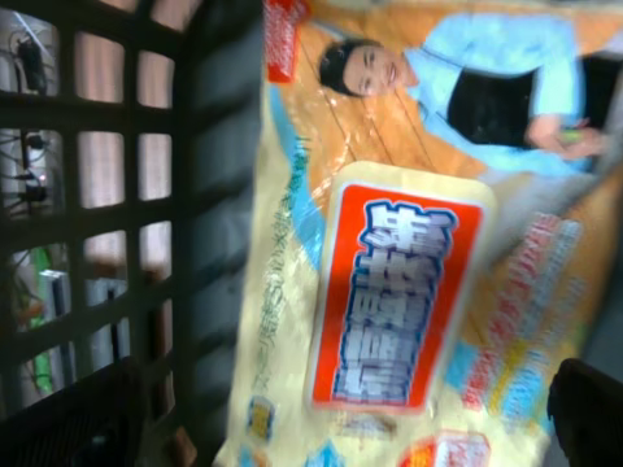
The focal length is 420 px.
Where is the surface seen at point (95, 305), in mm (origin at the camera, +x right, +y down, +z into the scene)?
(-78, 26, 159)

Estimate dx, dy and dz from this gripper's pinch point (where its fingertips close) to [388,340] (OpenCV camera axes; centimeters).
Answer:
(2.0, 0.3, 4.9)

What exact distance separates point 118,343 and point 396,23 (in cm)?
15.6

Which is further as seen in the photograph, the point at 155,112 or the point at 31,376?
the point at 155,112

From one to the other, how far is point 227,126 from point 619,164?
14.3cm

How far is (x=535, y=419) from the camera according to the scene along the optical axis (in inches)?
5.77

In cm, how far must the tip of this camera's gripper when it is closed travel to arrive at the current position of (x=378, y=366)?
5.7

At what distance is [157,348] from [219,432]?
0.057 metres

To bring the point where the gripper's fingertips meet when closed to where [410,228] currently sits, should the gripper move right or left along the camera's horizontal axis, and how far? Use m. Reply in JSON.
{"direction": "right", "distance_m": 0.024}

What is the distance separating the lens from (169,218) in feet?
0.607

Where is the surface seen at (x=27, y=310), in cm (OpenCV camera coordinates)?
(-8.8, 2.4, 13.7)

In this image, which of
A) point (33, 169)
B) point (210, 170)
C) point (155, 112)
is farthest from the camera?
point (210, 170)

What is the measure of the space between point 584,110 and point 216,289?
0.527 ft

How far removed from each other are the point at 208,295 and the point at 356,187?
0.105m

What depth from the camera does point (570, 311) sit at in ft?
0.440

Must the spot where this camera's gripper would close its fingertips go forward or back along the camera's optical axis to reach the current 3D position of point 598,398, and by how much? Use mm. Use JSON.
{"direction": "back", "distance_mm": 22}

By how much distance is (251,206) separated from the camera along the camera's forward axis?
0.599 ft

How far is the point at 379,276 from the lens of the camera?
0.446 feet

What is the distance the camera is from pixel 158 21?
0.154 metres

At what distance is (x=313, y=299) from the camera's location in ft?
0.468

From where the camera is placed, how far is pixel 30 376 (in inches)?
5.58

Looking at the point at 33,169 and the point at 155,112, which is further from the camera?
the point at 155,112

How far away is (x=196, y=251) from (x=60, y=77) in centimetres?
8.8

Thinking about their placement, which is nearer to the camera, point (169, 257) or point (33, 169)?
point (33, 169)

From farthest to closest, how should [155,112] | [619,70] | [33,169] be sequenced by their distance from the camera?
1. [155,112]
2. [33,169]
3. [619,70]

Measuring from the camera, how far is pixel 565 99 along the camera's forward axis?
110 mm

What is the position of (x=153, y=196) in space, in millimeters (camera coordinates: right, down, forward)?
(-63, -15, 176)
